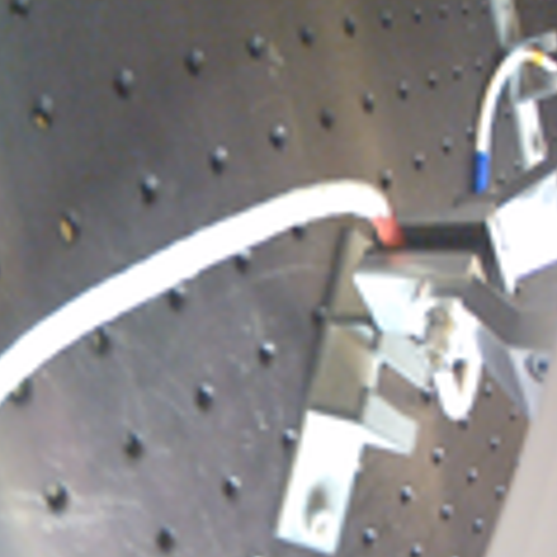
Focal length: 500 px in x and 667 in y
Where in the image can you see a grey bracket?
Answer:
[356, 403]
